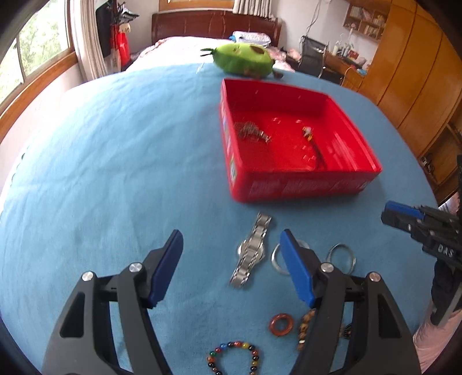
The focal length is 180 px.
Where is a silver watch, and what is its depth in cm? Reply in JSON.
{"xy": [252, 250], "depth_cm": 19.0}
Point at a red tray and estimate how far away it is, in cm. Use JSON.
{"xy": [300, 184], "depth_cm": 19.7}
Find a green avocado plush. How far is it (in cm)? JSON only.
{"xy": [242, 59], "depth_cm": 39.1}
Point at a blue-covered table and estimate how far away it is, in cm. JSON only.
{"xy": [115, 144], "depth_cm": 25.7}
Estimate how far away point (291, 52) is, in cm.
197.1
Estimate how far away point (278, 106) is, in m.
0.348
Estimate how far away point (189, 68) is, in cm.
45.6
